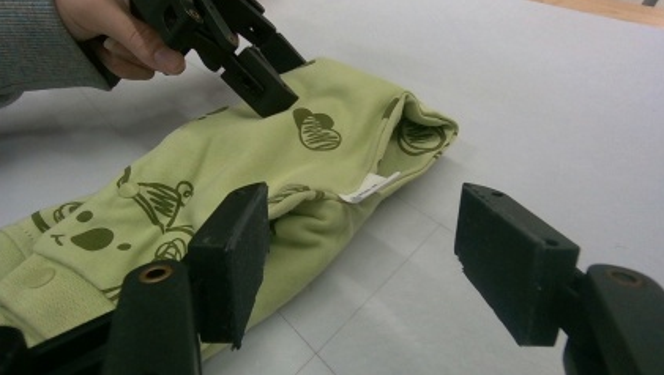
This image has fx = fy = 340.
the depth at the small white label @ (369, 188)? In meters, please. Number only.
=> 0.163
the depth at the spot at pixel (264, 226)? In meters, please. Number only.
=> 0.095
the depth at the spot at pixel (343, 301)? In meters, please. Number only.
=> 0.165
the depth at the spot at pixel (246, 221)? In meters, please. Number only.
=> 0.080
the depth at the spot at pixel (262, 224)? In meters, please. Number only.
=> 0.094
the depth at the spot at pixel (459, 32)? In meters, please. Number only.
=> 0.327
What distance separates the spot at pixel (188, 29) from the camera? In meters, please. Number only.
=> 0.190
